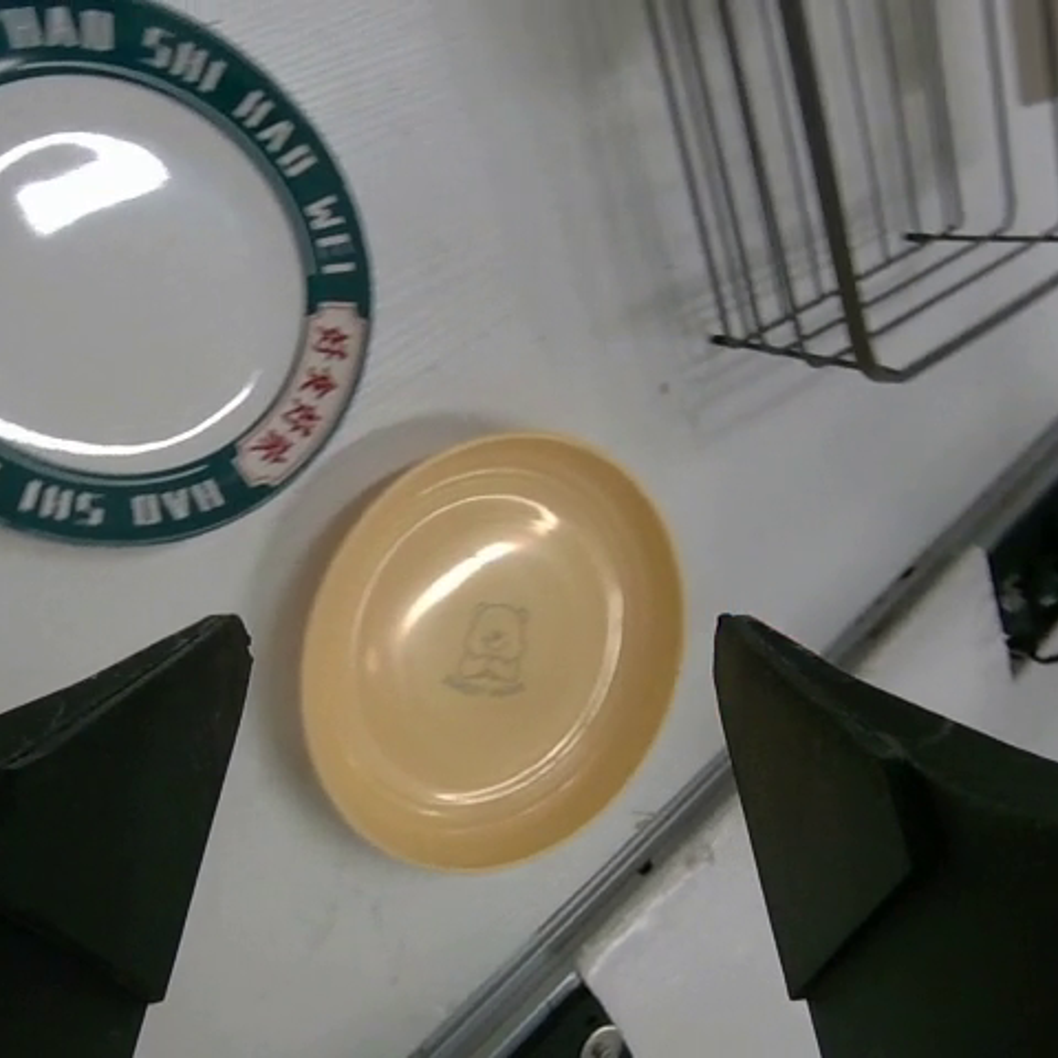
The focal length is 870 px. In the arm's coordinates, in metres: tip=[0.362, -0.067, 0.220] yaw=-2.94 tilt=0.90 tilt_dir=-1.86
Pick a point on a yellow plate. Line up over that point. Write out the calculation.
Yellow plate: at (492, 653)
Spot straight below the gripper: (221, 528)
Gap right in the picture ≈ 0.123 m
Gap up in the picture ≈ -0.067 m
Picture right, in the arm's axes = (cos(yaw), sin(yaw)) = (cos(-2.94), sin(-2.94)) = (-0.980, -0.200)
Picture up, in the arm's axes = (-sin(yaw), cos(yaw)) = (0.200, -0.980)
Move = gap right × picture right + gap up × picture up = 0.123 × (-0.980, -0.200) + (-0.067) × (0.200, -0.980) = (-0.134, 0.041) m
New position = tip + move = (0.362, -0.067) + (-0.134, 0.041) = (0.228, -0.026) m
Distance to move = √((-0.134)² + 0.041²) = 0.140 m
Lined up before the move (within 0.02 m)? 0.140 ≥ 0.02, so no
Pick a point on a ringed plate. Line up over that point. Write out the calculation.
Ringed plate: at (84, 265)
Spot straight below the gripper: (221, 528)
Gap right in the picture ≈ -0.040 m
Gap up in the picture ≈ 0.092 m
Picture right, in the arm's axes = (cos(yaw), sin(yaw)) = (cos(-2.94), sin(-2.94)) = (-0.980, -0.200)
Picture up, in the arm's axes = (-sin(yaw), cos(yaw)) = (0.200, -0.980)
Move = gap right × picture right + gap up × picture up = -0.040 × (-0.980, -0.200) + 0.092 × (0.200, -0.980) = (0.058, -0.082) m
New position = tip + move = (0.362, -0.067) + (0.058, -0.082) = (0.420, -0.149) m
Distance to move = √(0.058² + (-0.082)²) = 0.100 m
Lined up before the move (within 0.02 m)? 0.100 ≥ 0.02, so no
